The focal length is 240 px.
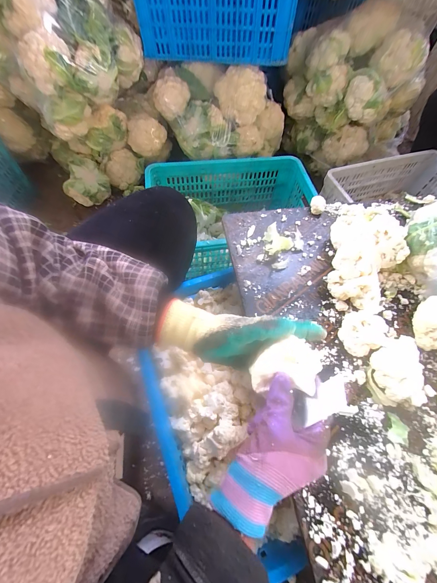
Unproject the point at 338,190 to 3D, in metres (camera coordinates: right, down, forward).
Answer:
(0.403, -0.340, 0.808)

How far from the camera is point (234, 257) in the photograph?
1.719 feet

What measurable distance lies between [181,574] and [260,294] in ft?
1.230

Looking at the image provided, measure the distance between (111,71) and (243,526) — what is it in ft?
4.399

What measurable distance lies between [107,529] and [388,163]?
1.163m

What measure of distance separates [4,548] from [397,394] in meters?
0.463

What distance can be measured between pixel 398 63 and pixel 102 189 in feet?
3.778

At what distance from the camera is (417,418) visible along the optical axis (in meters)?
0.394

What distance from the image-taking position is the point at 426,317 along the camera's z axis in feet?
1.396

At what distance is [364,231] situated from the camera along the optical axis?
1.577 ft

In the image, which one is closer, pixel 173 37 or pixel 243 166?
pixel 243 166

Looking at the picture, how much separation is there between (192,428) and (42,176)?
147.6 cm

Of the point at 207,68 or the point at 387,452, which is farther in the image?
the point at 207,68

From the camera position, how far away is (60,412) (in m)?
0.178

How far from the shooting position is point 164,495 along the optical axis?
0.618 meters

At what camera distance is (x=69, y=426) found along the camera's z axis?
7.08 inches

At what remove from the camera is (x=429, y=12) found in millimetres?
731

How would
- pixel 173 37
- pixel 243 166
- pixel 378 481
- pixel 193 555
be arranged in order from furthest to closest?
1. pixel 173 37
2. pixel 243 166
3. pixel 378 481
4. pixel 193 555

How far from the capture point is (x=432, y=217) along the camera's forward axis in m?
0.443

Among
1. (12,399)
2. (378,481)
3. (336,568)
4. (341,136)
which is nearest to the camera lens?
(12,399)

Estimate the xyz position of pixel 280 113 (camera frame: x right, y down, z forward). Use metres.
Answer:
(0.262, -0.757, 1.019)

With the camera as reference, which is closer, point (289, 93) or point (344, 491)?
point (344, 491)

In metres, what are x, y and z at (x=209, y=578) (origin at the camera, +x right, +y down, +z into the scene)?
(-0.007, 0.224, 0.195)
